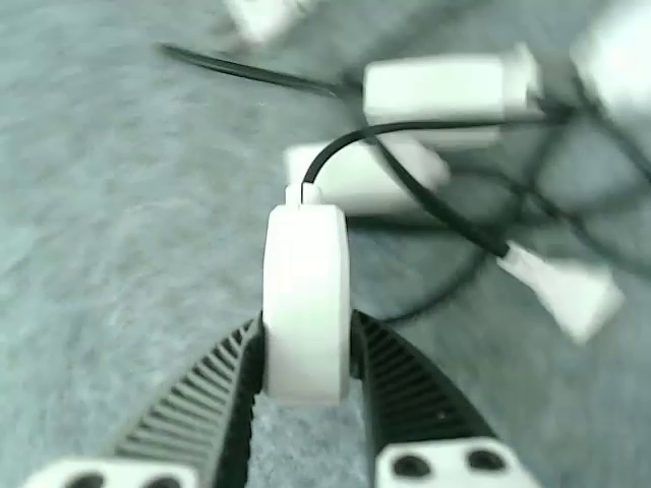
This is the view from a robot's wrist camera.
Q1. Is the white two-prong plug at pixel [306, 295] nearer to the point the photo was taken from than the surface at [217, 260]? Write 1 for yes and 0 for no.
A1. 1

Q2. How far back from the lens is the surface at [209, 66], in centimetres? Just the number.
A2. 21.3

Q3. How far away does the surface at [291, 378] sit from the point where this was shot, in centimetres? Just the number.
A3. 11.8

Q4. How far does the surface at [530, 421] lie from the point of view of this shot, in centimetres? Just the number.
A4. 17.4

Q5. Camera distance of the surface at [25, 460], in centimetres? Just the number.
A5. 19.0

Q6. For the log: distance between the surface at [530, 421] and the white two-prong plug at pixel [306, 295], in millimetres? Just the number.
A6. 113

